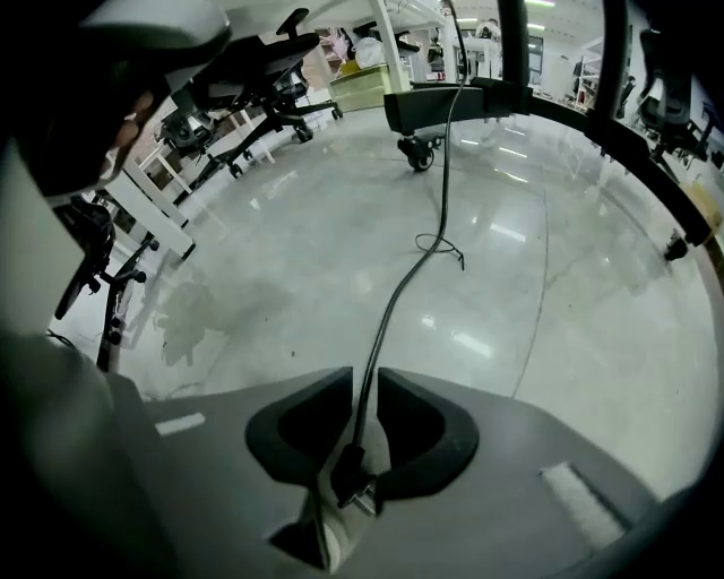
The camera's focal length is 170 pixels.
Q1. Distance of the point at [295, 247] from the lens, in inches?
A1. Approximately 7.9 inches

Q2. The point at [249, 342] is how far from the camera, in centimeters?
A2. Approximately 14.9 centimeters

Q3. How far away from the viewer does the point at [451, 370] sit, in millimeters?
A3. Approximately 100 millimeters

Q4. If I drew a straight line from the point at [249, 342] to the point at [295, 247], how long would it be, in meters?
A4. Approximately 0.121 meters

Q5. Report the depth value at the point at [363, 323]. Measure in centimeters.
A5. Approximately 13.2 centimeters

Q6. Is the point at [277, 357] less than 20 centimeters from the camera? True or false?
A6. True

